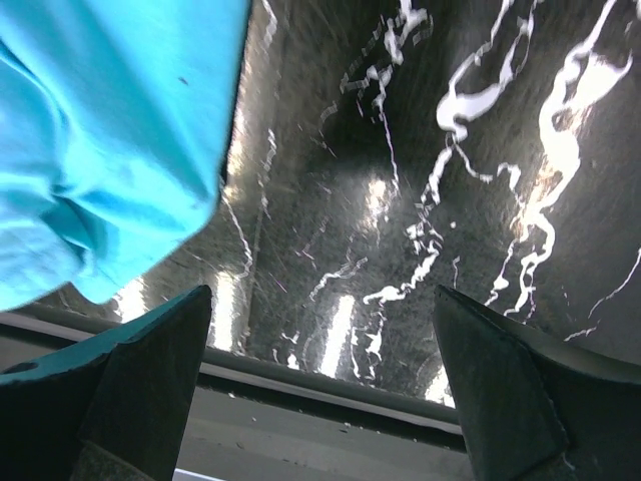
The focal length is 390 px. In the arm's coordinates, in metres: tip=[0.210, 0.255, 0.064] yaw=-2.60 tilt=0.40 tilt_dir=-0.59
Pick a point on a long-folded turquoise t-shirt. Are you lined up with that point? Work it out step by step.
Long-folded turquoise t-shirt: pixel (118, 87)
Going straight down, the gripper lands at: (340, 229)
Error right in the image ~ -0.089 m
Error up in the image ~ 0.069 m
Image right, in the arm's axes = (cos(yaw), sin(yaw)) = (cos(-2.60), sin(-2.60)) = (-0.857, -0.516)
Image up, in the arm's axes = (-sin(yaw), cos(yaw)) = (0.516, -0.857)
Move = error right * image right + error up * image up = -0.089 * (-0.857, -0.516) + 0.069 * (0.516, -0.857) = (0.112, -0.013) m
New position = tip + move = (0.210, 0.255) + (0.112, -0.013) = (0.322, 0.242) m
Distance to move = sqrt(0.112**2 + (-0.013)**2) = 0.113 m
Lined up (within 0.02 m)? 0.113 >= 0.02, so no
